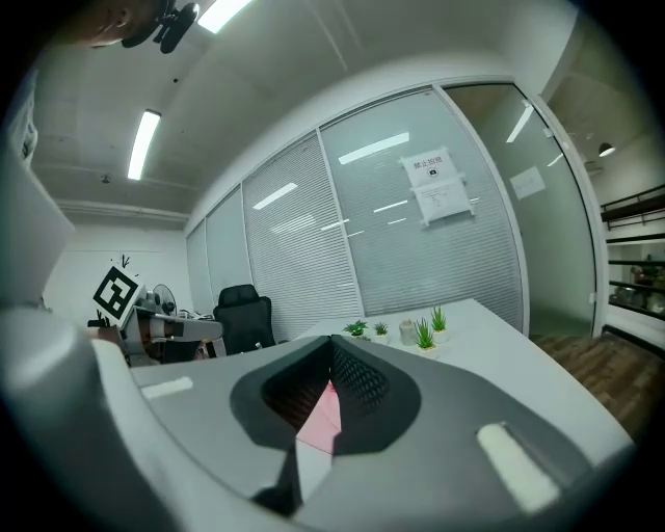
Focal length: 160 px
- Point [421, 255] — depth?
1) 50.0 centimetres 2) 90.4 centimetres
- 2)
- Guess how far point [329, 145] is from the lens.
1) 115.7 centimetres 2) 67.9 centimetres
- 1)
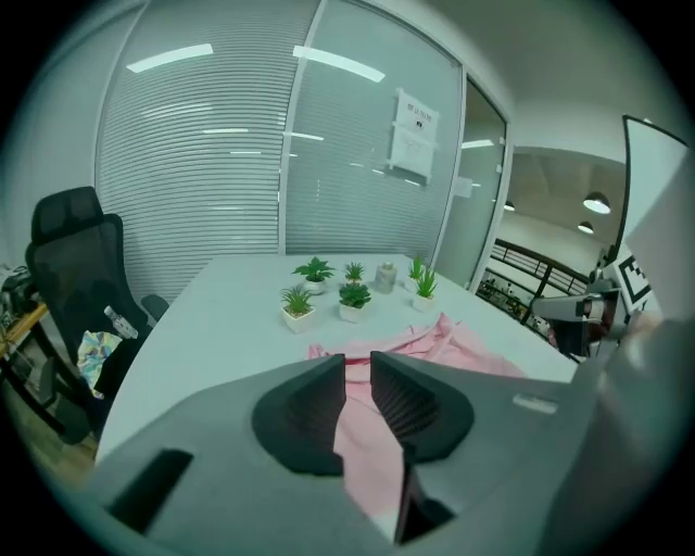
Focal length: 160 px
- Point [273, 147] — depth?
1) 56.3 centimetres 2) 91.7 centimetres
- 1)
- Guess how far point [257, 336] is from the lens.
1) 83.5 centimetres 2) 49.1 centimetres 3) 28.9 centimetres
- 3)
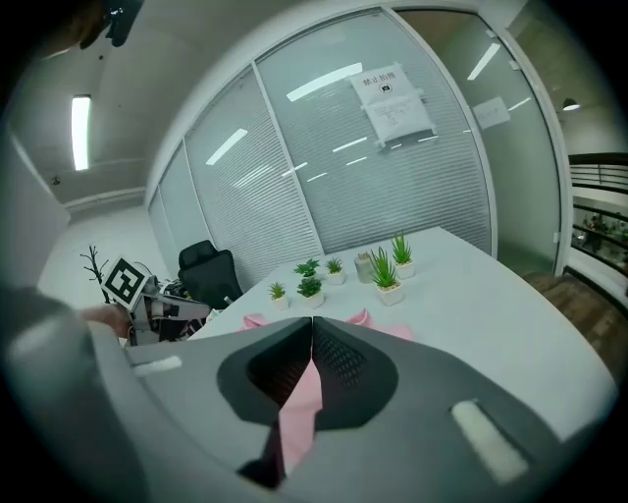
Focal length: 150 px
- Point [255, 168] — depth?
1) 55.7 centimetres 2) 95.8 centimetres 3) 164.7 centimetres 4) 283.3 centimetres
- 2)
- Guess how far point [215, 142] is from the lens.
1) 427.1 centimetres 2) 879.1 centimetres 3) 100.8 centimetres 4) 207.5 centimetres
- 3)
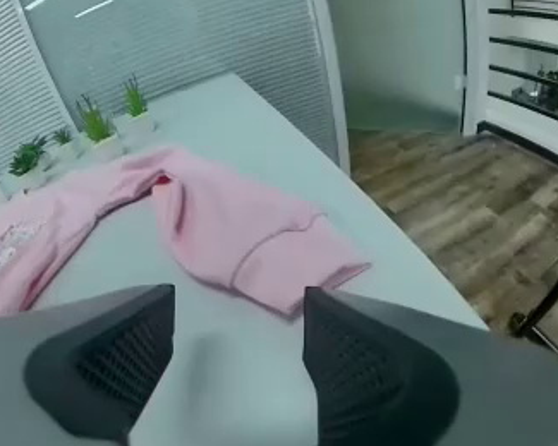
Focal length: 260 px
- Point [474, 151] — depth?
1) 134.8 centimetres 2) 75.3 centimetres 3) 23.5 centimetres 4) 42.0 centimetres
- 1)
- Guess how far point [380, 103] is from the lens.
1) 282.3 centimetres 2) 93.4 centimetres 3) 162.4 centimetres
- 3)
